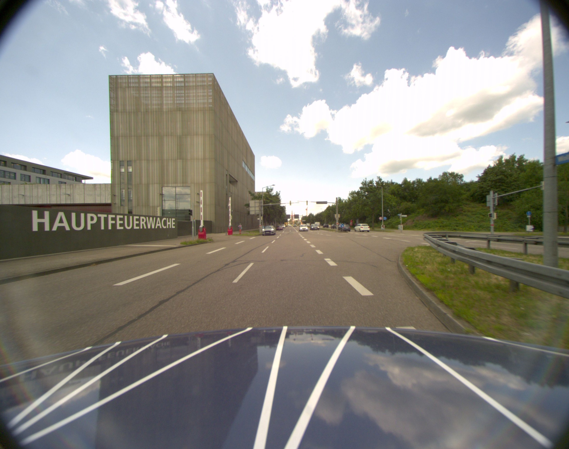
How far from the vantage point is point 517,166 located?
48.4 meters

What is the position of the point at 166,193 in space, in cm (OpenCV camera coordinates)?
(-2096, -577, 3516)

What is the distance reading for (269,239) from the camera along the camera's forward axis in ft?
75.5

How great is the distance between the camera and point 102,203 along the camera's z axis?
34743 millimetres

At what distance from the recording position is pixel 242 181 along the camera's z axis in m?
52.6

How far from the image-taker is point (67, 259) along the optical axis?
391 inches

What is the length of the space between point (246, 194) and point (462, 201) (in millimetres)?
51320

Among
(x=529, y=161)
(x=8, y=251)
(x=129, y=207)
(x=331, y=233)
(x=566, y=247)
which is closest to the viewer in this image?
(x=566, y=247)

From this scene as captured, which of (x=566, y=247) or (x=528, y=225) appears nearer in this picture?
(x=566, y=247)

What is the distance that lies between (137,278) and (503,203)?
214 ft

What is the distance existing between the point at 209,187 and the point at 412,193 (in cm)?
5609

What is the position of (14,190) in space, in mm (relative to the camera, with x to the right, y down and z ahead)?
(-47126, -6343, 34684)

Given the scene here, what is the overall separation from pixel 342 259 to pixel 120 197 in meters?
40.1

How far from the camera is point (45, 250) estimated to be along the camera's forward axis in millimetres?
10266

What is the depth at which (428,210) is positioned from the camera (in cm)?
4421

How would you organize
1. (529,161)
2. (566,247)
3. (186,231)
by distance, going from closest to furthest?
(566,247) → (186,231) → (529,161)

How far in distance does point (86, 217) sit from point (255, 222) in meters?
59.3

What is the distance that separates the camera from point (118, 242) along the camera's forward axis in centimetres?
1467

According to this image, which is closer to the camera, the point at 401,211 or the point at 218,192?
the point at 218,192

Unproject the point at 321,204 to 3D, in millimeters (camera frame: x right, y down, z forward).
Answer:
(6462, -4156, 36554)

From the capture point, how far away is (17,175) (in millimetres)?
67569

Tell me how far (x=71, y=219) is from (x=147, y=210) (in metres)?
25.3

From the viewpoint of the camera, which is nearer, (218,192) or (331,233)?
(331,233)
